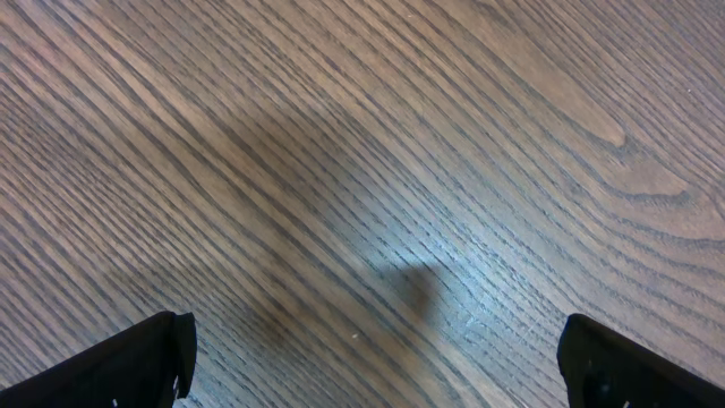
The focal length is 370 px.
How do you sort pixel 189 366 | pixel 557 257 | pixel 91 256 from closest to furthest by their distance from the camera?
pixel 189 366
pixel 91 256
pixel 557 257

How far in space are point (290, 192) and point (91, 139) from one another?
0.079m

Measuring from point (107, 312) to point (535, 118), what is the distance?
191 millimetres

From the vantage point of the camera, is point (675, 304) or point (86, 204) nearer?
point (86, 204)

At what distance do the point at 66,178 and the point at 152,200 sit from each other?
33mm

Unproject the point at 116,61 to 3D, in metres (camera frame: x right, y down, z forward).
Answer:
(-0.099, -0.057, 0.145)

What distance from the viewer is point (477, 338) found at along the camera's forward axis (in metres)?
0.150

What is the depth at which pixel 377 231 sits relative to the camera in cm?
15.0

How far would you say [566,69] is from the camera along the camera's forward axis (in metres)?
0.169

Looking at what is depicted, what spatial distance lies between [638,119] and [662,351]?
4.11 inches

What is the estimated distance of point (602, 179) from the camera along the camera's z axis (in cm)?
16.4

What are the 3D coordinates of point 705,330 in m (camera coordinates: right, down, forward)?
(0.151, 0.056, 0.162)

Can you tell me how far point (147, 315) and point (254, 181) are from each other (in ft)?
0.208

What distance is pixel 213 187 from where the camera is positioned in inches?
5.68

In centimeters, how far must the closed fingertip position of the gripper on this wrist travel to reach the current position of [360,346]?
5.3

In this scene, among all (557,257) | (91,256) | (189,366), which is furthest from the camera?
(557,257)

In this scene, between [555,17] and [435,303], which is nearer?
[435,303]

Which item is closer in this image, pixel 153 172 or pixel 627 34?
pixel 153 172

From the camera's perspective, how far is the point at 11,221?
0.135 metres

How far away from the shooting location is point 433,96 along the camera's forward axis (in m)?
0.159

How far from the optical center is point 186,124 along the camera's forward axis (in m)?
0.146

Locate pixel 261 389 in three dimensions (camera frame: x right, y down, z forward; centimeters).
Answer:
(-3.9, 7.0, 13.8)

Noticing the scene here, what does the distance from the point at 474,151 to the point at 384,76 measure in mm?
50

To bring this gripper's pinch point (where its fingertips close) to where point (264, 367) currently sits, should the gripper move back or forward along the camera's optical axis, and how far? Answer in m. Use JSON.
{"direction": "forward", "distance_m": 0.044}

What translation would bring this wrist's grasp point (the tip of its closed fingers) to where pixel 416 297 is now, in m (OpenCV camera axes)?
(0.022, 0.004, 0.053)

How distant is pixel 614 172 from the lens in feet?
0.542

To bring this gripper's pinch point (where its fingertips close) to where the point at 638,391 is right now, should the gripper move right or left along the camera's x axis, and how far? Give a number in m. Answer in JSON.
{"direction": "right", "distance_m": 0.052}
